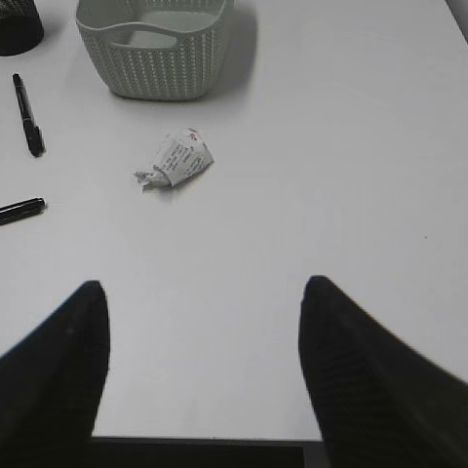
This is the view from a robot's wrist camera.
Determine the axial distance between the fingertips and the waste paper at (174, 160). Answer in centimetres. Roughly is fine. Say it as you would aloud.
thirty-one centimetres

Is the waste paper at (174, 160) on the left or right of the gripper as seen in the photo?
left

